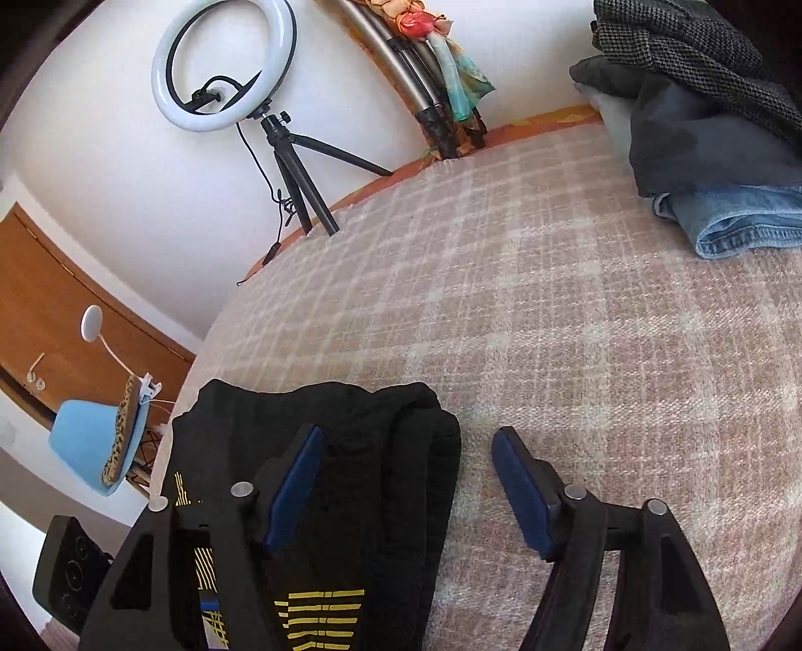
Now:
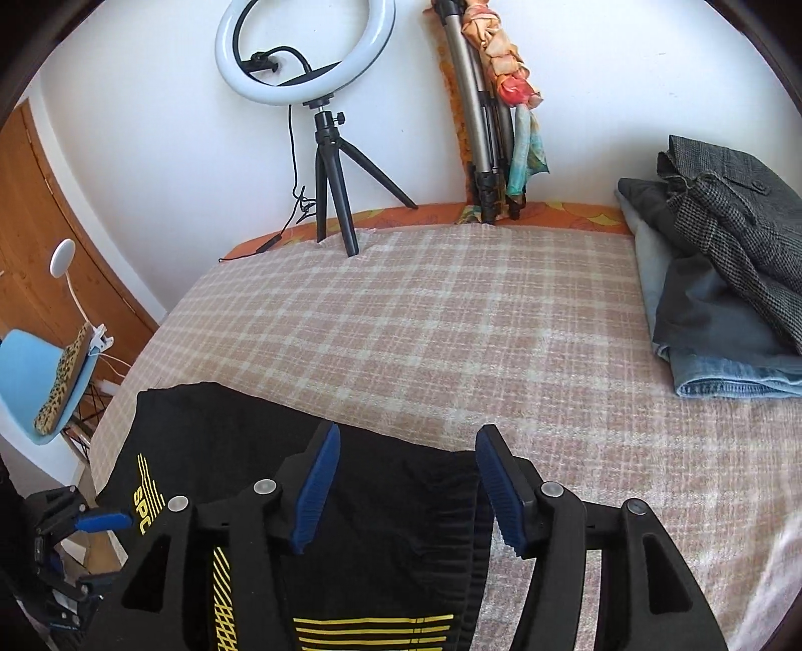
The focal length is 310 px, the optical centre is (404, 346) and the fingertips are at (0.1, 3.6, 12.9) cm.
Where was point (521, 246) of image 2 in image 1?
[484, 166]
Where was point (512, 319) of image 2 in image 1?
[477, 233]
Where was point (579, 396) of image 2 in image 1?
[563, 289]
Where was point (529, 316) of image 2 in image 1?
[495, 224]
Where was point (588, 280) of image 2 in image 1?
[558, 171]
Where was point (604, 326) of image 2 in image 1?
[584, 207]
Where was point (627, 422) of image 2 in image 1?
[637, 306]
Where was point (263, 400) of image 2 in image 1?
[258, 391]
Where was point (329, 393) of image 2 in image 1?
[308, 363]
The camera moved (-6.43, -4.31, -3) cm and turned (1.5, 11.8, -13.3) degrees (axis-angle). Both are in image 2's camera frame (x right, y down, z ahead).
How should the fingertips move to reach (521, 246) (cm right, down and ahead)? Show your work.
Same point in image 1: (484, 166)
Lens distortion: too large to triangulate
Depth by eye: about 30.4 cm
Right of the camera: about 12.6 cm
Down from the camera: about -10.9 cm
From the fingertips = (right, down, depth) - fingertips = (12.6, -10.9, 30.4) - (0.1, 3.6, 12.9) = (12.5, -14.5, 17.5) cm
Would closing now pinch that exact spot? no
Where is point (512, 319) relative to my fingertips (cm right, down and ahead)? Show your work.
Same point in image 1: (477, 233)
Lens distortion: small
With the camera's turn undone = (477, 233) rotated by (-1.5, -11.8, 13.3) degrees = (434, 257)
Parallax in x = 434 - 512 = -78 px
Pixels from centre = 434 - 404 = 30 px
Depth = (focal length * move right - pixels from centre * move ahead) / parallax = (310 * (-6.43) - 30 * (-3)) / (-78) = (-1993.3 - (-90)) / (-78) = -1903.3 / (-78) = 24.4 cm
Right of the camera: about 8.9 cm
Down from the camera: about -2.3 cm
From the fingertips = (right, down, depth) - fingertips = (8.9, -2.3, 24.4) - (0.1, 3.6, 12.9) = (8.8, -5.9, 11.5) cm
Would closing now pinch that exact spot? no
